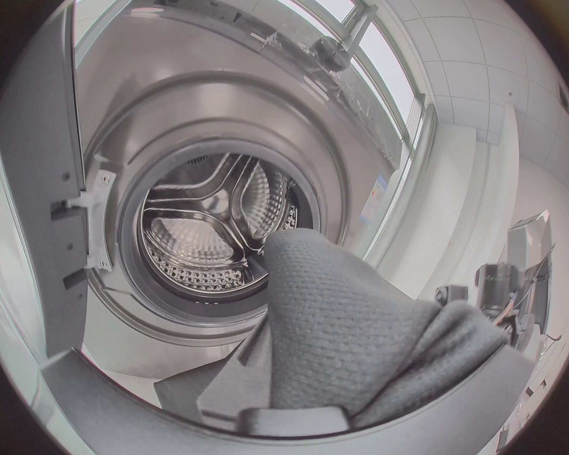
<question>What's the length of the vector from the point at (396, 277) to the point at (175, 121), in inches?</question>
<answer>around 95.5 inches</answer>
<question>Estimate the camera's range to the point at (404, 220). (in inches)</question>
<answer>around 70.3 inches</answer>
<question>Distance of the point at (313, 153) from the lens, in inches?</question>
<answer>around 8.6 inches</answer>
